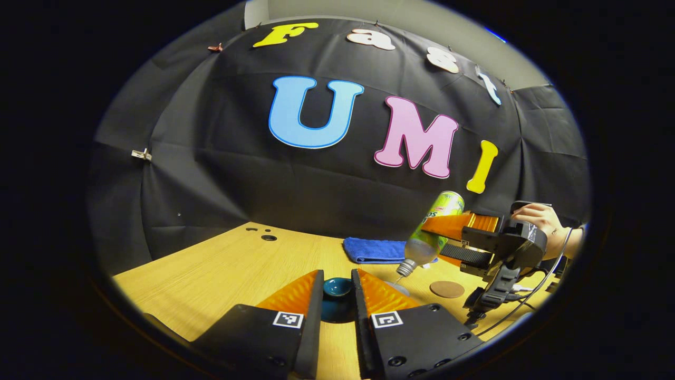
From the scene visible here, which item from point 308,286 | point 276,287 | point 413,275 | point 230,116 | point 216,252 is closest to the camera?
point 308,286

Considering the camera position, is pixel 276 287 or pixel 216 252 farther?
pixel 216 252

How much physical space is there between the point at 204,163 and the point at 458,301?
960 mm

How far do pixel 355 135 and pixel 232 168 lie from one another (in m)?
0.494

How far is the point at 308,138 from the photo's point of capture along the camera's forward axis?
1.888 feet

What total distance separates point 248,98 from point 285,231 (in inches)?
24.92

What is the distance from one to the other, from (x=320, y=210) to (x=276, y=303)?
23.47 inches

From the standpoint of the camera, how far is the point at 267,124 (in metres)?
0.539

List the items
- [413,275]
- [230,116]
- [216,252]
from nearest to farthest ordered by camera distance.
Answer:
[216,252]
[413,275]
[230,116]

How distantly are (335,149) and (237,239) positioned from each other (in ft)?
1.601

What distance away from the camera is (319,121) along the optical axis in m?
0.568

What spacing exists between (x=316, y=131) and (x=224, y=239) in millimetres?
516

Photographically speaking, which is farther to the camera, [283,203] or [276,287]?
[283,203]

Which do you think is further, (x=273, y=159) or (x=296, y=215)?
(x=296, y=215)

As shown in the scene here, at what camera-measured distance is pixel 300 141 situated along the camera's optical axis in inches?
22.56

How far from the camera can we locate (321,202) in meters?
0.658

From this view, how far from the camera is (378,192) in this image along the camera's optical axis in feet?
2.195

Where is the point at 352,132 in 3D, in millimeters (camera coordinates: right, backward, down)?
(40, -600, -260)

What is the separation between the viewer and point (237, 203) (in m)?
0.614

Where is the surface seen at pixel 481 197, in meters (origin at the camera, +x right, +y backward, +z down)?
(0.786, -0.717, 0.025)

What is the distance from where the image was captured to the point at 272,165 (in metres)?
0.592

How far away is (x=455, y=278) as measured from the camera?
0.365 metres

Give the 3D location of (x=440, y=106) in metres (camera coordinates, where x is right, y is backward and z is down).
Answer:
(0.495, -0.634, -0.494)
